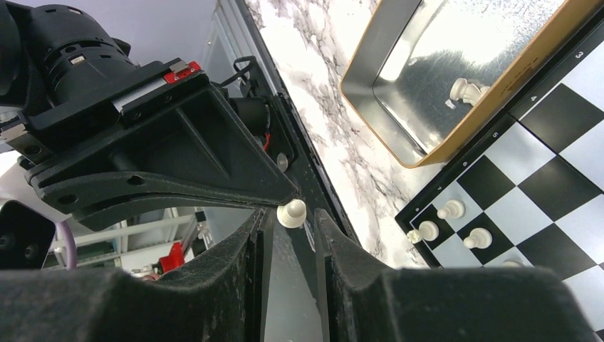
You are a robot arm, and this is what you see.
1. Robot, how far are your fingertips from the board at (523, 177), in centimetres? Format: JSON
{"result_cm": 17.1}
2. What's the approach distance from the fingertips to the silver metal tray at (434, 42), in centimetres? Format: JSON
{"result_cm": 17.5}
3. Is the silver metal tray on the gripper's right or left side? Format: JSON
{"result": "right"}
